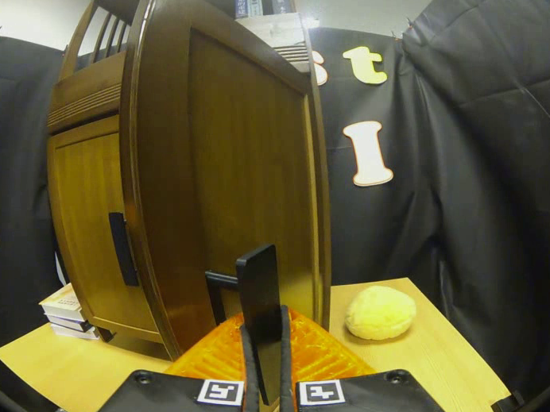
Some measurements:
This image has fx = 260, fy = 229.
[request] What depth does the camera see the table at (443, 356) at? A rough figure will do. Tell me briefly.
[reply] Around 15 in.
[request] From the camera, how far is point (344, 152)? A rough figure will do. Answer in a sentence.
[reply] The camera is 45 in from point (344, 152).
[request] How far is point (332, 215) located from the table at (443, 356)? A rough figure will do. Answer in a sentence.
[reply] It's about 34 in.
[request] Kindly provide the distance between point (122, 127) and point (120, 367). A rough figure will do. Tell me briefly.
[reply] Approximately 24 in.
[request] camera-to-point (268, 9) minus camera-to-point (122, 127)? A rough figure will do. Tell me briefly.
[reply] 13 in behind.
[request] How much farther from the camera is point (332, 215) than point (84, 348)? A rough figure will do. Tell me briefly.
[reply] Looks like 30 in.
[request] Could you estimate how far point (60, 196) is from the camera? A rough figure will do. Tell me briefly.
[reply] Roughly 16 in.
